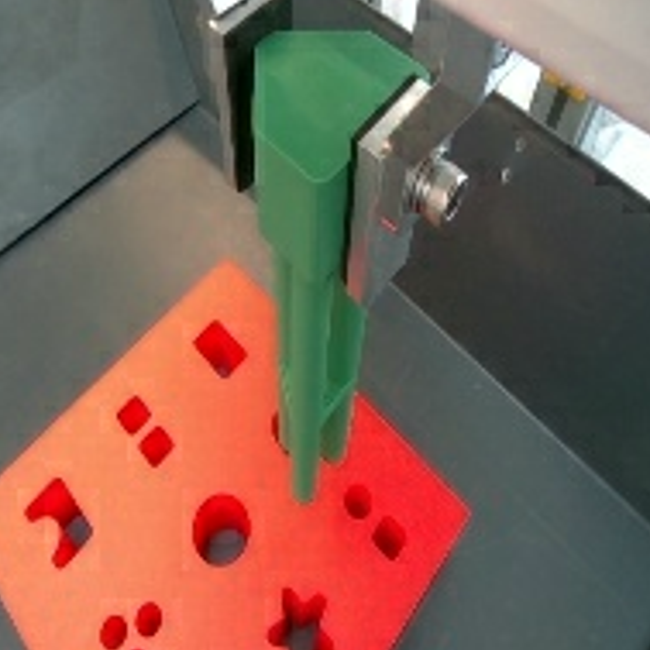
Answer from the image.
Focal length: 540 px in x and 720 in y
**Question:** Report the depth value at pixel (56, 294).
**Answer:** 0.449 m.

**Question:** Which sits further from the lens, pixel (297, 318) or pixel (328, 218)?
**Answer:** Pixel (297, 318).

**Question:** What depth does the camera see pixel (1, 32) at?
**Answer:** 0.457 m.

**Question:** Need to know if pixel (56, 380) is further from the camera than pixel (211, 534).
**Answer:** Yes.

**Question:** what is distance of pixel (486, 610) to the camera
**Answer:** 0.369 m.

